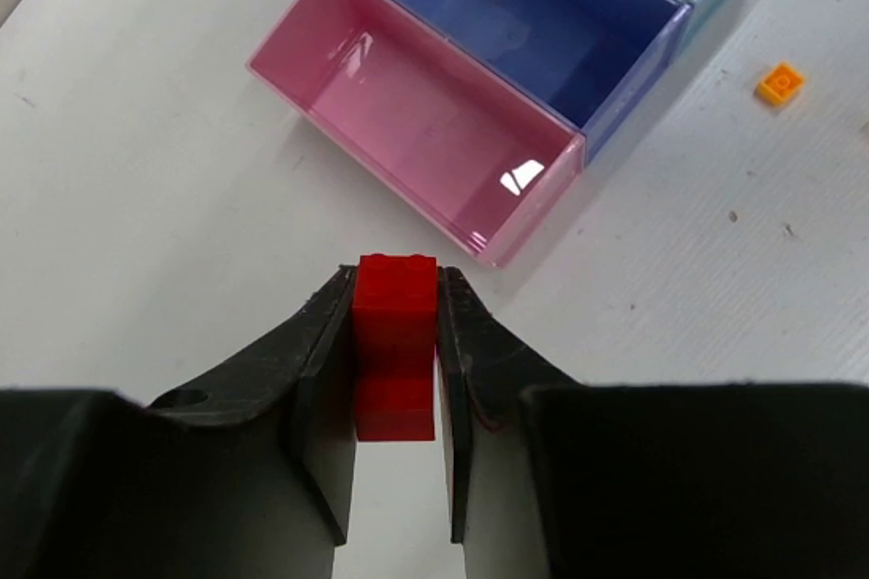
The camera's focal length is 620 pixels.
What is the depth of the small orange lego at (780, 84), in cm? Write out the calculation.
Real size: about 2.1 cm
Endpoints: (765, 100), (795, 71)
Size in pixels = sqrt((795 - 765)^2 + (100 - 71)^2) = 42 px
Depth = focal length * real size / size in pixels = 620 * 2.1 / 42 = 31.0 cm
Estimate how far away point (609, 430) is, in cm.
3.2
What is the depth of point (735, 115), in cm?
33.0
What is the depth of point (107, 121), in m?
0.44
